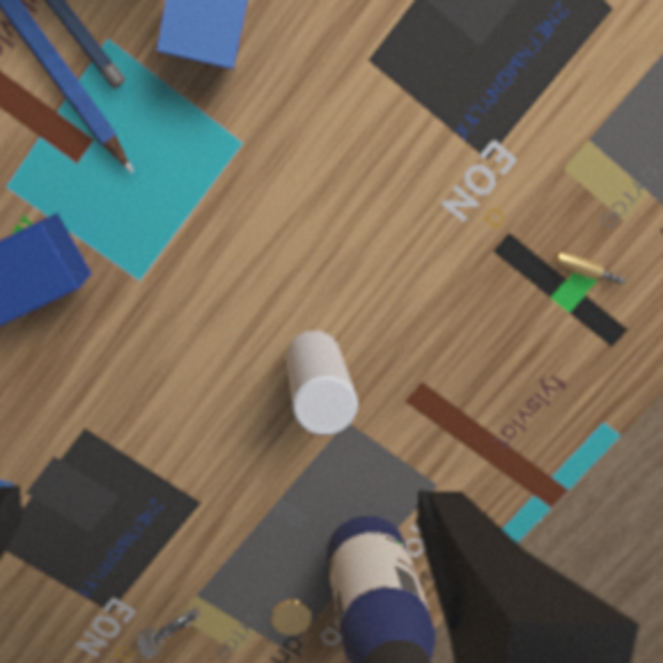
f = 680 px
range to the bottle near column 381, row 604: 12 inches.
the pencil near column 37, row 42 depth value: 11 inches.
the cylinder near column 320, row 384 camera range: 11 inches.
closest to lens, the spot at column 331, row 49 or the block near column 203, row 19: The block near column 203, row 19.
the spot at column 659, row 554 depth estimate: 58 inches.
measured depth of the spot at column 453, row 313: 13 inches.
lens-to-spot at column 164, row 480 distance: 14 inches.
